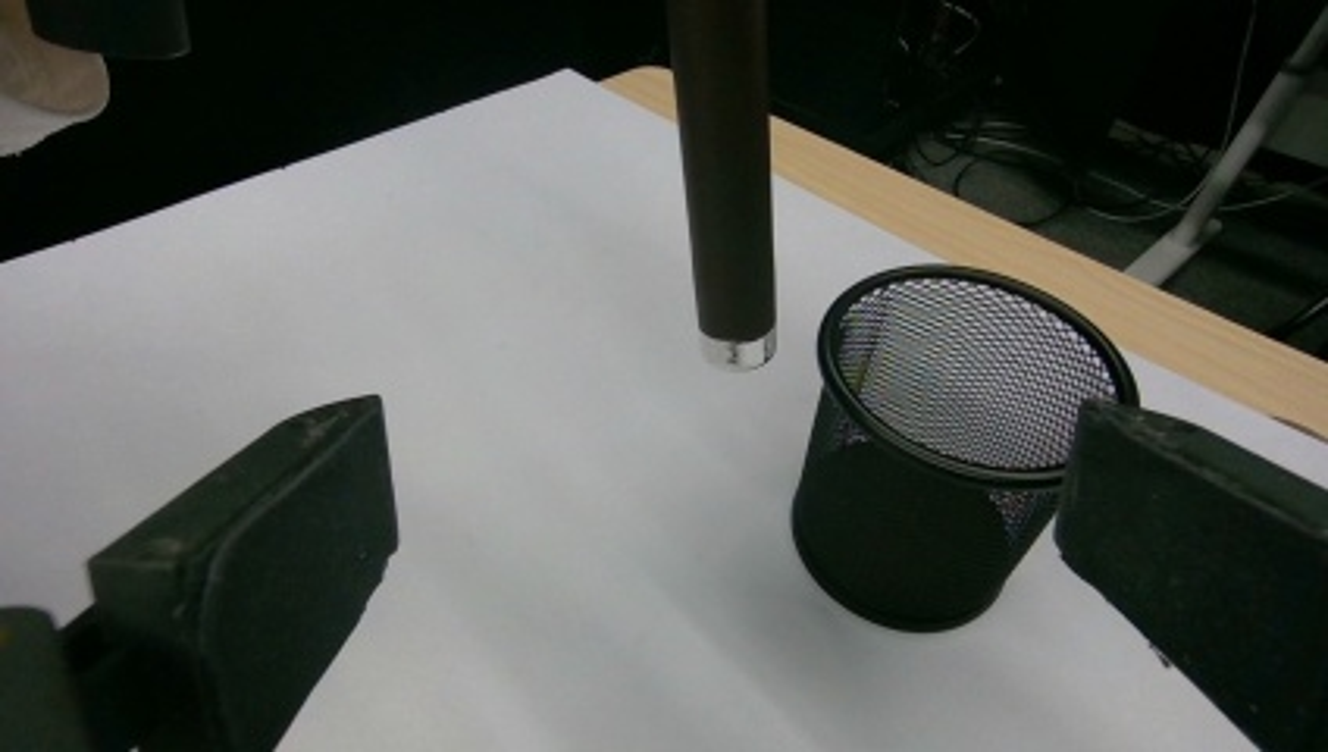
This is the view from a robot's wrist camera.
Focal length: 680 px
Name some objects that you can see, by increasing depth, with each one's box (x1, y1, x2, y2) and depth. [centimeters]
- black mesh pen holder: [792, 266, 1137, 633], 24.6 cm
- grey metal leg: [1124, 6, 1328, 285], 140.8 cm

